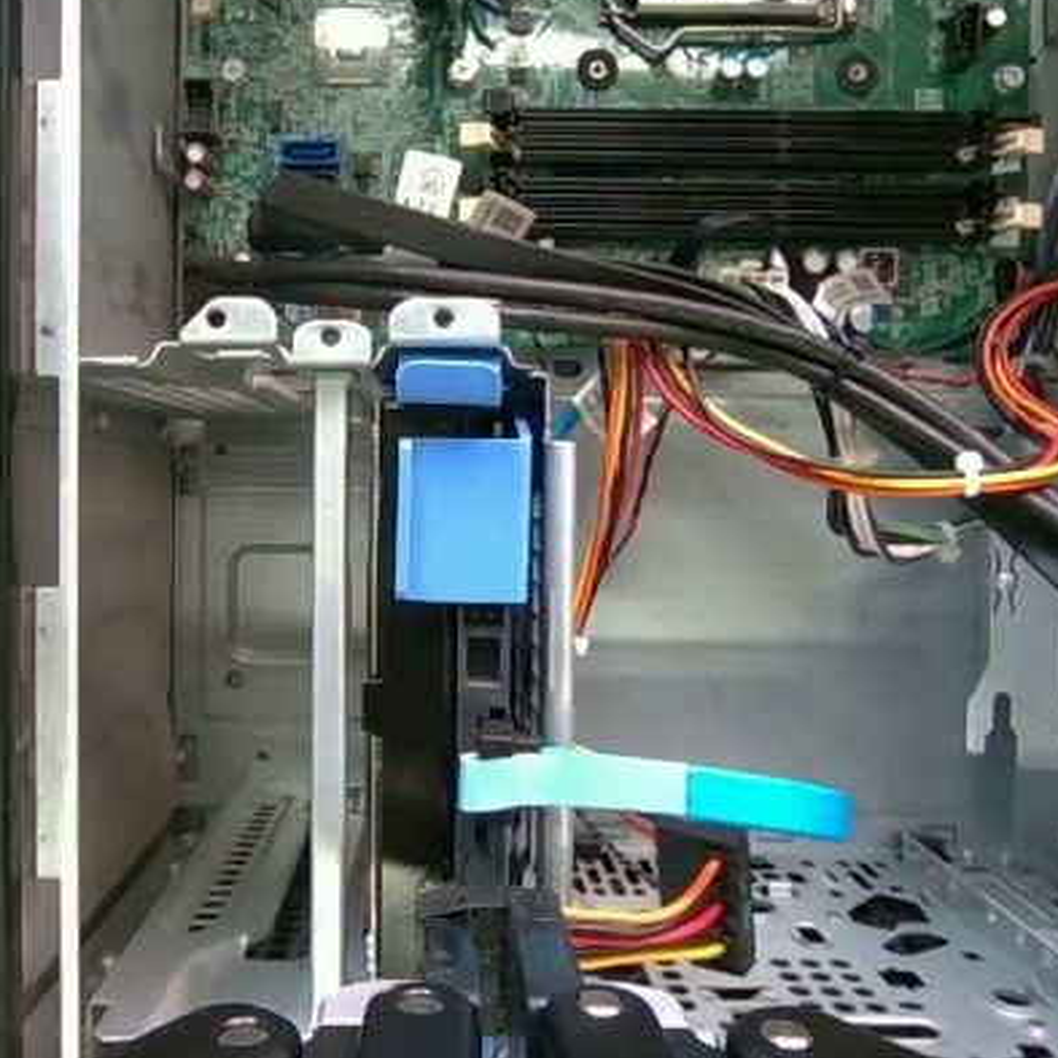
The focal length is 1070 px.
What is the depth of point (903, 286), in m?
0.305
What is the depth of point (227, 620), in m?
0.324
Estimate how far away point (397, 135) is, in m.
0.308
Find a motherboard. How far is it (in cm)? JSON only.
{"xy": [625, 41], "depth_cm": 30.6}
